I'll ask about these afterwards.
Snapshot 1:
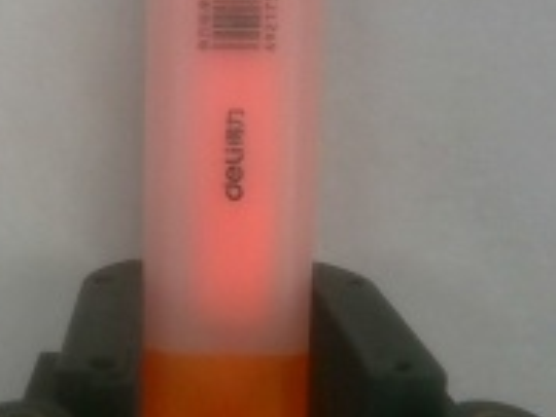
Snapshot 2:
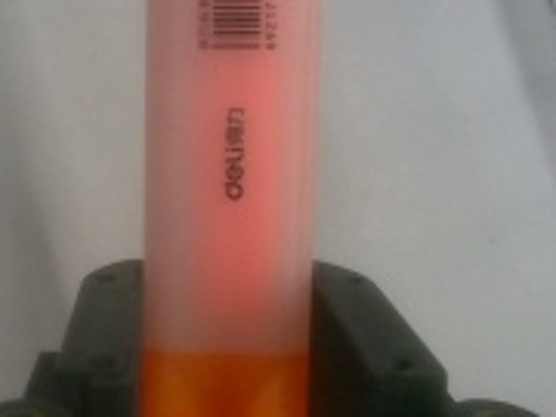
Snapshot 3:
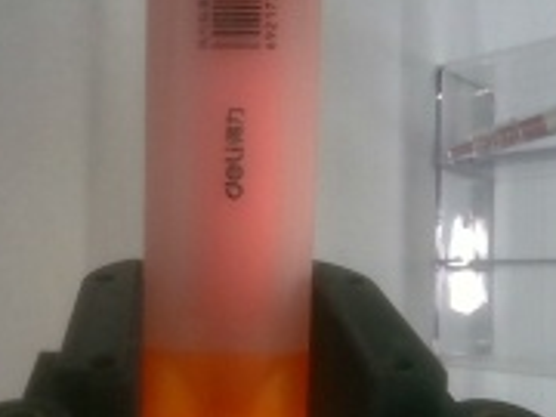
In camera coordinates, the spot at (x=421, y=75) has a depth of 294 mm.
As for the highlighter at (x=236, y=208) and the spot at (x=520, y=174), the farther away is the spot at (x=520, y=174).
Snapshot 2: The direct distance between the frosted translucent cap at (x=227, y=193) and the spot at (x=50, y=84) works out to 97 mm.
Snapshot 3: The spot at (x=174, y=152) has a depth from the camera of 78 mm.
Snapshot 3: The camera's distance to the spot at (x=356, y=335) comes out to 75 mm.
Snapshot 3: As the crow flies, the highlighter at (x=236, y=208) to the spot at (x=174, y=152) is 10 mm.
